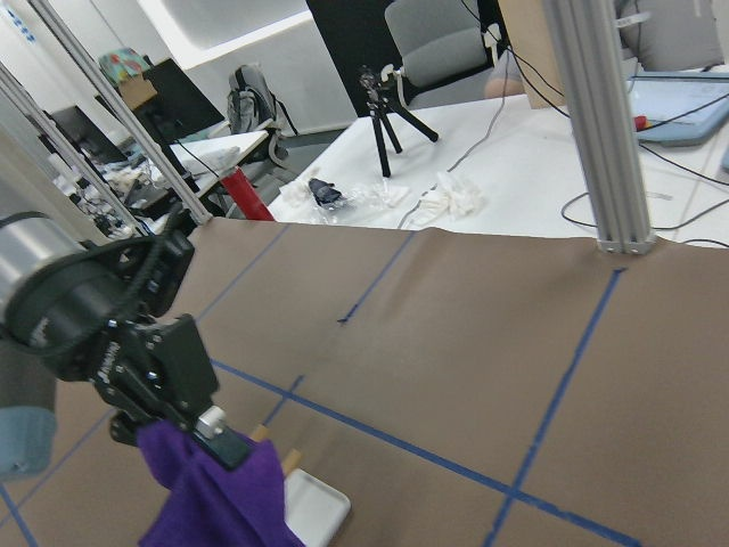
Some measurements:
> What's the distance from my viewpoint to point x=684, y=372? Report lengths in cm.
57.9 cm
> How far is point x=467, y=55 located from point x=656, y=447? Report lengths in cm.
229.8 cm
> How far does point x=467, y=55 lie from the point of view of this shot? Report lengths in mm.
2485 mm
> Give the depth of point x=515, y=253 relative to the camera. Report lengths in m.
0.847 m
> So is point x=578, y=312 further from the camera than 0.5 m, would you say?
Yep
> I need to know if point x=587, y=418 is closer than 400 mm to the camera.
Nope
